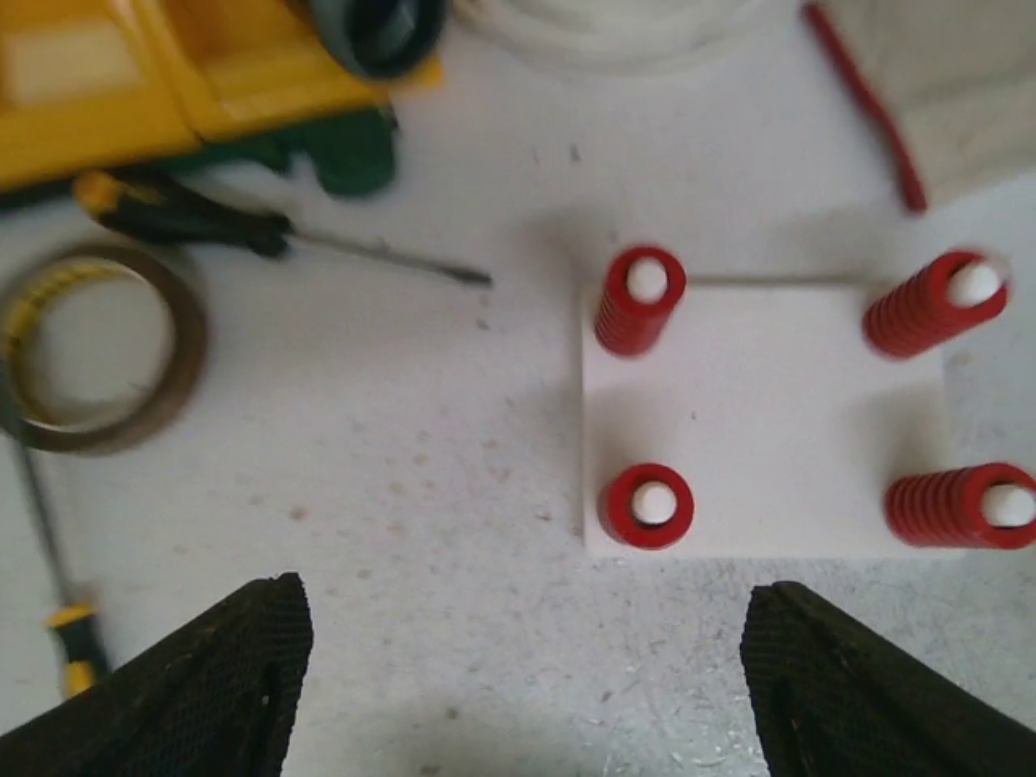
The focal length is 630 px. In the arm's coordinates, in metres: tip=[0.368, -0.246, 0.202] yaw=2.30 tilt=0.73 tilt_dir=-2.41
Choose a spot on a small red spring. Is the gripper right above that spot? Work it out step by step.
Small red spring: at (632, 319)
Going straight down, the gripper lands at: (537, 591)
Offset right in the picture ~ 0.036 m
Offset up in the picture ~ 0.098 m
Picture right, in the arm's axes = (cos(yaw), sin(yaw)) = (cos(2.30), sin(2.30)) = (-0.666, 0.746)
Picture up, in the arm's axes = (-sin(yaw), cos(yaw)) = (-0.746, -0.666)
Move = offset right * picture right + offset up * picture up = 0.036 * (-0.666, 0.746) + 0.098 * (-0.746, -0.666) = (-0.097, -0.038) m
Goal = tip + move = (0.368, -0.246) + (-0.097, -0.038) = (0.271, -0.284) m
Length of the move = sqrt((-0.097)**2 + (-0.038)**2) = 0.104 m
Lined up (within 0.02 m)? 0.104 >= 0.02, so no
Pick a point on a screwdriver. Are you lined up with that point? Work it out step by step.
Screwdriver: at (138, 203)
Going straight down, the gripper lands at: (537, 591)
Offset right in the picture ~ -0.183 m
Offset up in the picture ~ 0.172 m
Picture right, in the arm's axes = (cos(yaw), sin(yaw)) = (cos(2.30), sin(2.30)) = (-0.666, 0.746)
Picture up, in the arm's axes = (-sin(yaw), cos(yaw)) = (-0.746, -0.666)
Move = offset right * picture right + offset up * picture up = -0.183 * (-0.666, 0.746) + 0.172 * (-0.746, -0.666) = (-0.006, -0.251) m
Goal = tip + move = (0.368, -0.246) + (-0.006, -0.251) = (0.362, -0.497) m
Length of the move = sqrt((-0.006)**2 + (-0.251)**2) = 0.251 m
Lined up (within 0.02 m)? 0.251 >= 0.02, so no
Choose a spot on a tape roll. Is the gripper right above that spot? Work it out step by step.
Tape roll: at (73, 267)
Going straight down, the gripper lands at: (537, 591)
Offset right in the picture ~ -0.218 m
Offset up in the picture ~ 0.146 m
Picture right, in the arm's axes = (cos(yaw), sin(yaw)) = (cos(2.30), sin(2.30)) = (-0.666, 0.746)
Picture up, in the arm's axes = (-sin(yaw), cos(yaw)) = (-0.746, -0.666)
Move = offset right * picture right + offset up * picture up = -0.218 * (-0.666, 0.746) + 0.146 * (-0.746, -0.666) = (0.036, -0.260) m
Goal = tip + move = (0.368, -0.246) + (0.036, -0.260) = (0.404, -0.506) m
Length of the move = sqrt(0.036**2 + (-0.260)**2) = 0.262 m
Lined up (within 0.02 m)? 0.262 >= 0.02, so no
